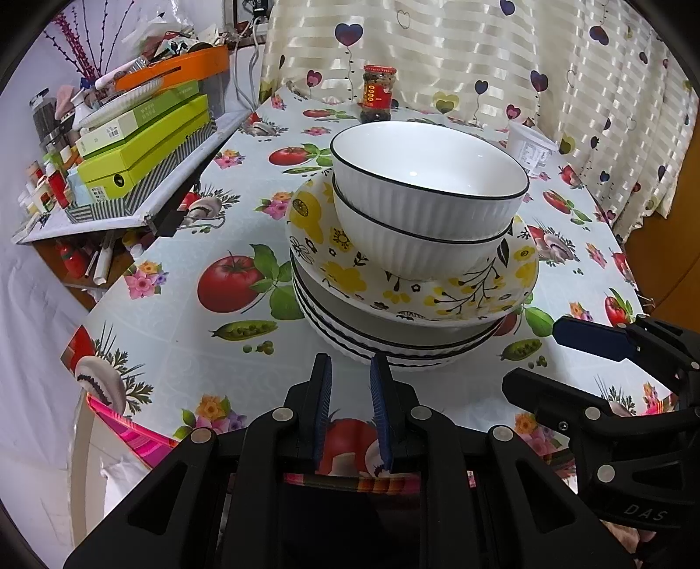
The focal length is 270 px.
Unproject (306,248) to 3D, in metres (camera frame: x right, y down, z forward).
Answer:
(-0.025, -0.027, 0.160)

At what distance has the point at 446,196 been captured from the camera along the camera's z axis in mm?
99

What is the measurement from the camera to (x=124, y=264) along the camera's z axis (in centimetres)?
58.7

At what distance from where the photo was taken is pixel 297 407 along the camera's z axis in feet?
0.281

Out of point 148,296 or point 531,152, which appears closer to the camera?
point 148,296

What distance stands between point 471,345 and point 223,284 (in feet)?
0.702

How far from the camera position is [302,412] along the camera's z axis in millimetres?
81

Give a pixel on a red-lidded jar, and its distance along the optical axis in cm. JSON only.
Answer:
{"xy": [377, 94], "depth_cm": 42.3}

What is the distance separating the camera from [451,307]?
17.1 cm

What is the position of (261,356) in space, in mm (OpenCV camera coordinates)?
(-67, 48, 197)

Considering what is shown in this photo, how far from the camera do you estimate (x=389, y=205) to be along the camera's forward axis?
114 millimetres

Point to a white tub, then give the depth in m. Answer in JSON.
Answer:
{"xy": [532, 149], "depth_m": 0.369}

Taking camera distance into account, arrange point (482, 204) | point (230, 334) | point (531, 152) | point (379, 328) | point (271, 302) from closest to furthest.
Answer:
point (482, 204) → point (379, 328) → point (230, 334) → point (271, 302) → point (531, 152)

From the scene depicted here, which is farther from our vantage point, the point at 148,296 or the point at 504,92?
the point at 504,92

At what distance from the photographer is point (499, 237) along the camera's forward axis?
0.410 feet

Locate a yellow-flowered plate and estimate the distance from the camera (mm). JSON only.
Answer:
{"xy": [333, 258], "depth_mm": 183}

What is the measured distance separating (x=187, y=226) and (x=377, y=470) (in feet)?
1.053

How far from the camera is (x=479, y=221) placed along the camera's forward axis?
108 mm

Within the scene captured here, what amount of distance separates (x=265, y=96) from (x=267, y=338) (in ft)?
1.877

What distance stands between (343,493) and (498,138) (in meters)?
0.790
